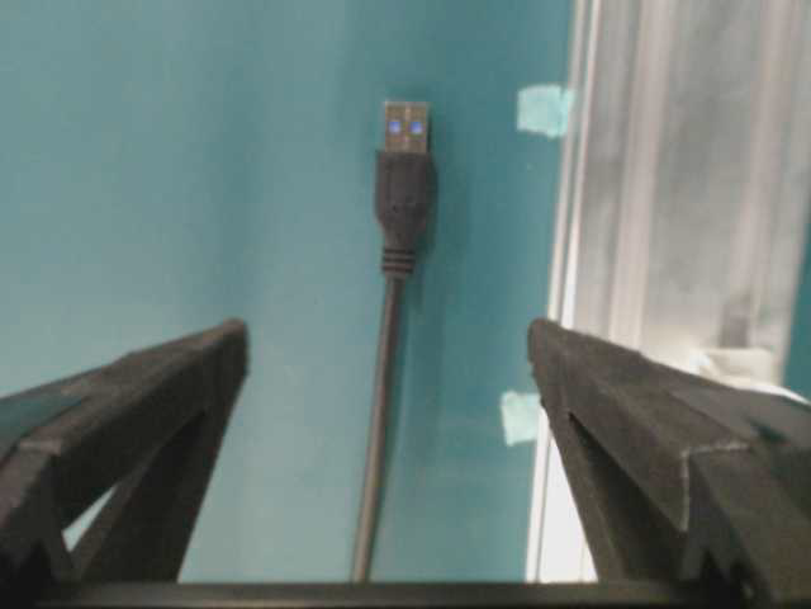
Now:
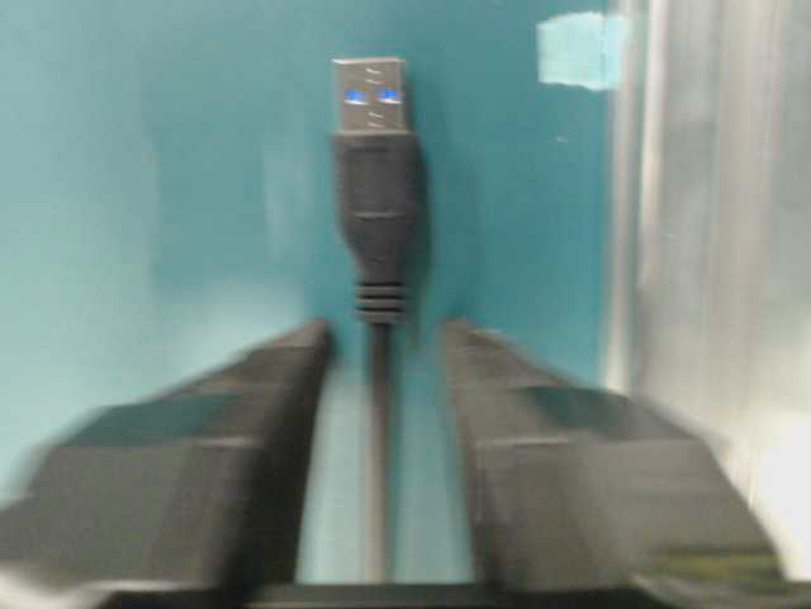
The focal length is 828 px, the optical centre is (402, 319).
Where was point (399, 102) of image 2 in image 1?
[425, 133]
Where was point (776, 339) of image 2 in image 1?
[657, 303]
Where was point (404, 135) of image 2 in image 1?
[425, 155]
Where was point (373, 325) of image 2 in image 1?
[392, 280]
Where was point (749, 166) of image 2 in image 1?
[643, 189]
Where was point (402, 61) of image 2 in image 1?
[429, 105]
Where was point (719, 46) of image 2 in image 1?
[627, 112]
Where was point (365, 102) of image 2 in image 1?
[402, 131]
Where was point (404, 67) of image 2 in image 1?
[430, 110]
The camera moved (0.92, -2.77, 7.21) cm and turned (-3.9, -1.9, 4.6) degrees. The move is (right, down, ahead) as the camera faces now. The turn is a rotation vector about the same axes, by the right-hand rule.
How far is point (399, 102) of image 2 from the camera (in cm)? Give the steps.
Match in image 1: (425, 133)
Lens distortion: small
With the camera's turn undone = (425, 133) rotated by (3.9, 1.9, -4.6) degrees = (436, 70)
Shift in x = 436 - 399 = 37 px
Pixels from centre = 436 - 402 = 34 px
Depth = (focal length * move right - pixels from centre * move ahead) / shift = (828 * 0.92 - 34 * 7.21) / 37 = (761.76 - 245.14) / 37 = 516.62 / 37 = 14.0 cm
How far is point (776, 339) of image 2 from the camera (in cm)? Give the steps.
Match in image 1: (657, 303)
Lens distortion: small
With the camera's turn undone = (657, 303) rotated by (3.9, 1.9, -4.6) degrees = (684, 224)
Shift in y = 224 - 339 = -115 px
Pixels from centre = 224 - 319 = -95 px
Depth = (focal length * move down - pixels from centre * move ahead) / shift = (828 * (-2.77) - (-95) * 7.21) / (-115) = (-2293.56 - (-684.95)) / (-115) = -1608.61 / (-115) = 14.0 cm
